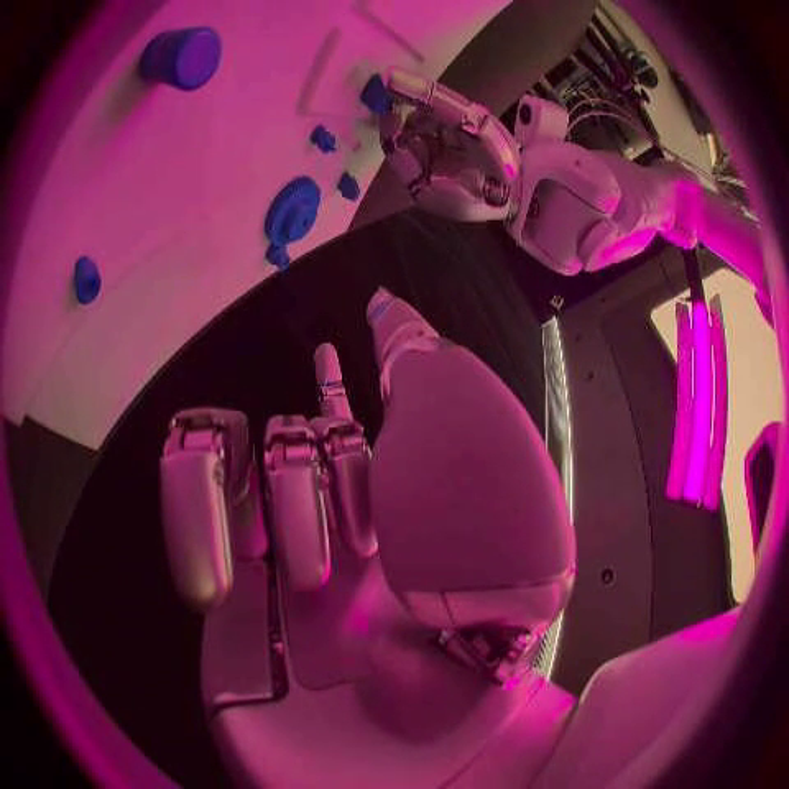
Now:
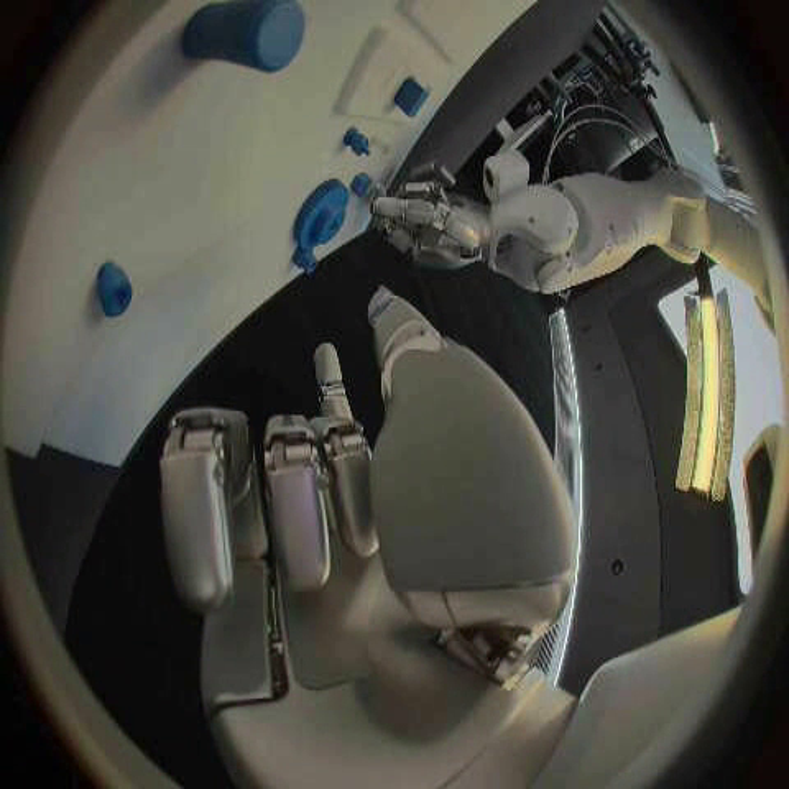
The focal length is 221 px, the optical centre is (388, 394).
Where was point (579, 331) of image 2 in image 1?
[571, 340]
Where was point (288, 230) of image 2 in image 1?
[259, 226]
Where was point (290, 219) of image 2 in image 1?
[261, 215]
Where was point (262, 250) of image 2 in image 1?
[233, 245]
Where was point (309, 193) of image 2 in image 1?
[279, 189]
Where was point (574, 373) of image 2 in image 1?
[566, 382]
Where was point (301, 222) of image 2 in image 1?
[272, 219]
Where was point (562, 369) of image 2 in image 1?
[554, 376]
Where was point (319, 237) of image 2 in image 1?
[291, 235]
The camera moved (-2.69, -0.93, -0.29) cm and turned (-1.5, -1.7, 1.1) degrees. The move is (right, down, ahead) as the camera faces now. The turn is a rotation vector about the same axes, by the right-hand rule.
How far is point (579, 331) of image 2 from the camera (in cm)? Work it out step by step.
In image 1: (571, 340)
Lens distortion: too large to triangulate
Estimated depth ~ 168.8 cm
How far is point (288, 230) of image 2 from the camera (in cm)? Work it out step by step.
In image 1: (259, 226)
Lens distortion: too large to triangulate
Estimated depth ~ 16.2 cm
